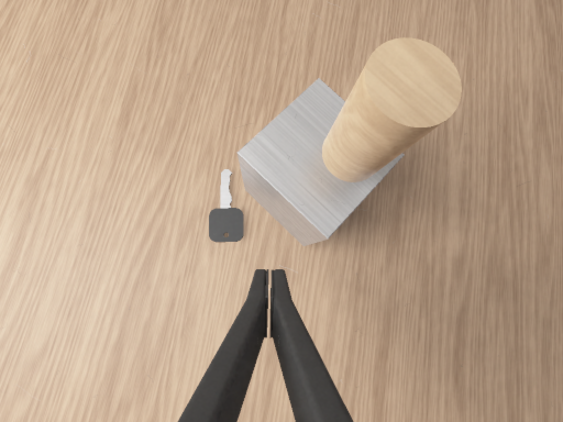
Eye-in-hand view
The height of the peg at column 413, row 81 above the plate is 0.06 m.
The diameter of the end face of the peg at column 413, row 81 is 0.03 m.
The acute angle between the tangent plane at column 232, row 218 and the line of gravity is 90°.
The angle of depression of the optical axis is 79°.
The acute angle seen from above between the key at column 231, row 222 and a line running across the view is 88°.
